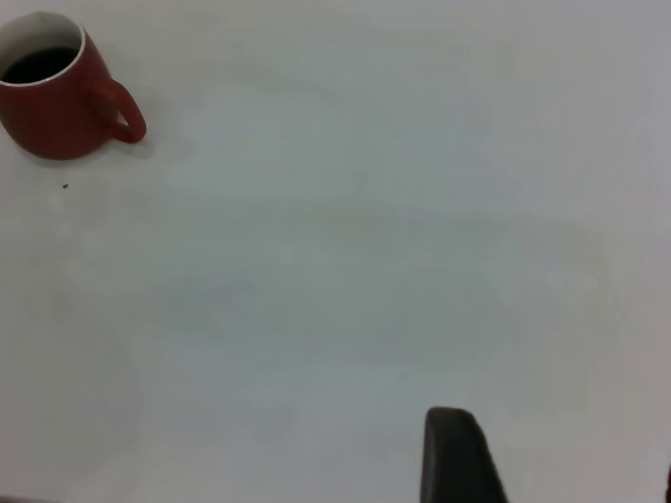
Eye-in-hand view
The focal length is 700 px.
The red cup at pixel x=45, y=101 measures 81 mm across.
